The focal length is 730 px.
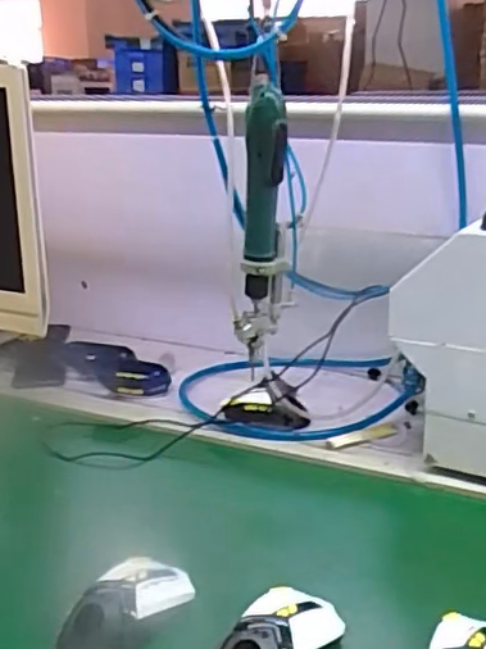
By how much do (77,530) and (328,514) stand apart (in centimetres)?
25.5

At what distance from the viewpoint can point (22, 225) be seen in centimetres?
107.2

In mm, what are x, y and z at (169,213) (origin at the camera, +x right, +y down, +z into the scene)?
(-118, -180, 1192)

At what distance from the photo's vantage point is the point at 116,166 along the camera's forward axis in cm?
121.1

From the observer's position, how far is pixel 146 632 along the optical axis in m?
0.577

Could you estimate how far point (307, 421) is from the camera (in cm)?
89.3

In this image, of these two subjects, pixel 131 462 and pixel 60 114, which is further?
pixel 60 114

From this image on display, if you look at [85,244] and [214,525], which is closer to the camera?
[214,525]

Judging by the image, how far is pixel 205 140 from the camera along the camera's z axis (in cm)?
110.6

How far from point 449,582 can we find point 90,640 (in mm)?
307

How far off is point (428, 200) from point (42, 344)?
611 millimetres

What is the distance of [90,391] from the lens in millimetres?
1032

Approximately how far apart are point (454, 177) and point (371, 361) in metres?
0.283

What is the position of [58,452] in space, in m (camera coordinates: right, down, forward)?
(-0.220, 0.152, 0.882)

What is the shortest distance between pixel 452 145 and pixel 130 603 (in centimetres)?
68.9

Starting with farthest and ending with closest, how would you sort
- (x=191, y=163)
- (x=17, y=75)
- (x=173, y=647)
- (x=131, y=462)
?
(x=191, y=163), (x=17, y=75), (x=131, y=462), (x=173, y=647)

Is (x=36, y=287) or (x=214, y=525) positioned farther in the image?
(x=36, y=287)

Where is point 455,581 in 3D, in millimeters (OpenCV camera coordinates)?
(187, 226, 639)

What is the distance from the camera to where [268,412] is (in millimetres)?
913

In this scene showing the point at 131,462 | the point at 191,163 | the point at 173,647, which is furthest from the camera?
the point at 191,163

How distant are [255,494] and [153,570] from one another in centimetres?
19.2

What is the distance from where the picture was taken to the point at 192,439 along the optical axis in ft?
2.965

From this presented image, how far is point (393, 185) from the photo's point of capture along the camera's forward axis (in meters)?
1.006
